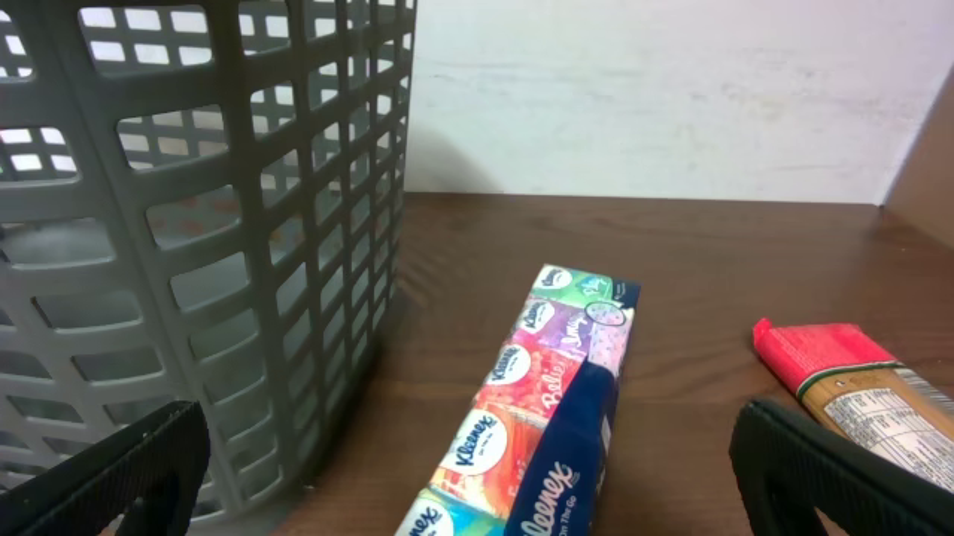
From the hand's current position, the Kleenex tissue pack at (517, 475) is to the right.
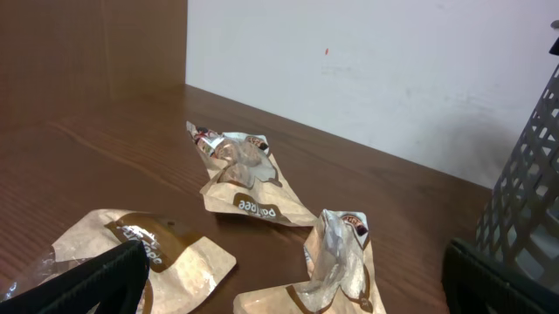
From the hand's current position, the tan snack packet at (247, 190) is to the left.
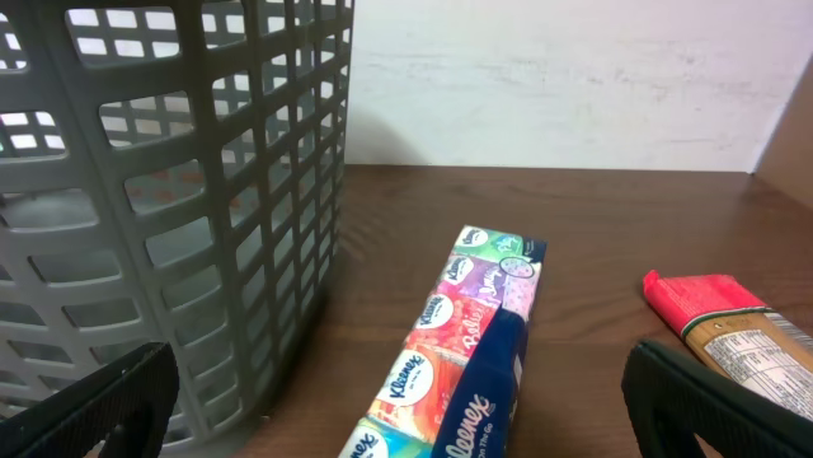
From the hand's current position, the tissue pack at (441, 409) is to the right.
